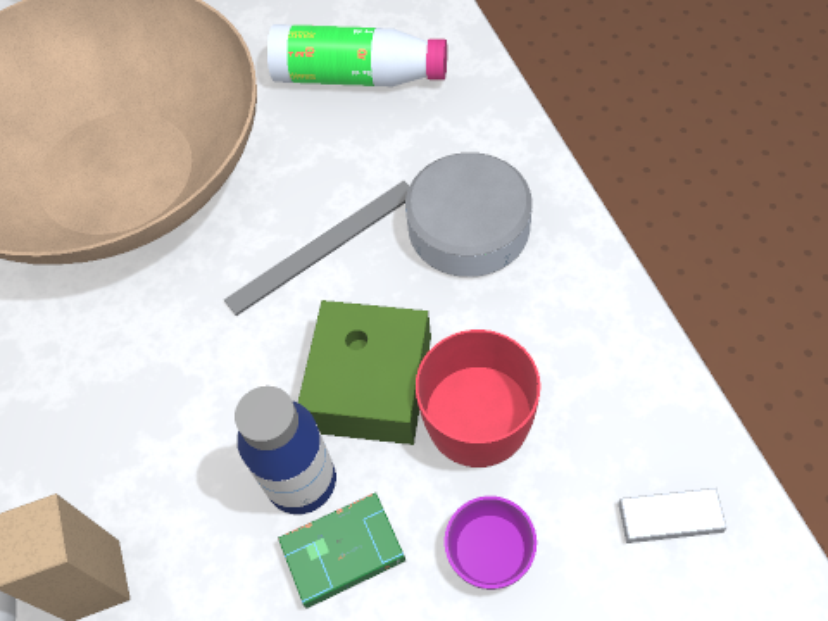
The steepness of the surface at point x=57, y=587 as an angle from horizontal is 90 deg.
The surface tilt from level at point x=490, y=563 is 0 deg.
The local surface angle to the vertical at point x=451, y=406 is 90 deg.
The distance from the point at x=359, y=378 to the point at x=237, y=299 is 0.122 metres.
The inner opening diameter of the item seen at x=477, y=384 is 0.068 metres.
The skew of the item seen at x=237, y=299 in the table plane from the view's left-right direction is 38 deg.
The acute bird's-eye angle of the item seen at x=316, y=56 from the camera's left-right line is 6 deg.
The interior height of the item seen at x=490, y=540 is 0.017 metres.
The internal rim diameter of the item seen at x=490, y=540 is 0.048 metres.
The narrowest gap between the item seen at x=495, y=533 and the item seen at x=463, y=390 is 0.021 metres.
